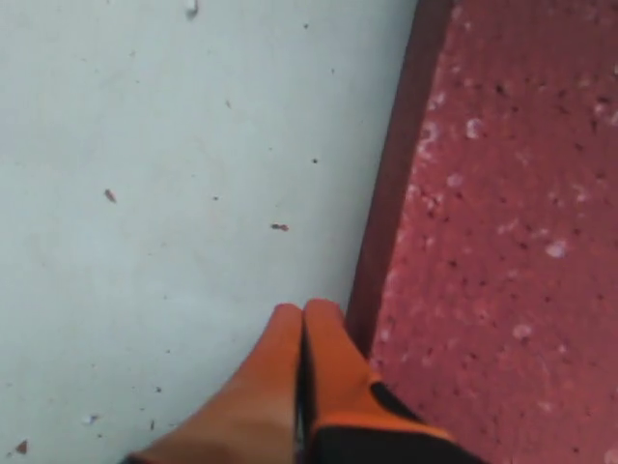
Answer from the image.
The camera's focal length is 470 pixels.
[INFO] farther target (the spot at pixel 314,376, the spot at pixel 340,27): The spot at pixel 340,27.
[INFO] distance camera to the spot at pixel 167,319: 15 centimetres.
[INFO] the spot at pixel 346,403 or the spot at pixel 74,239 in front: The spot at pixel 346,403.
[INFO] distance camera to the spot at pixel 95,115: 15 centimetres.
